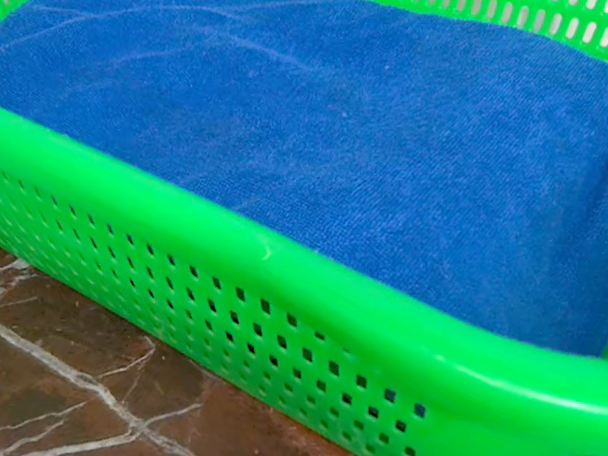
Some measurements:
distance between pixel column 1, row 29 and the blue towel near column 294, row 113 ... 12.9 cm
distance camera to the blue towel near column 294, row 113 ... 24.1 cm
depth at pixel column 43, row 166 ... 14.1 cm
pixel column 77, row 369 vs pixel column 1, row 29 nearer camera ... pixel column 77, row 369
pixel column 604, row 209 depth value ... 23.2 cm
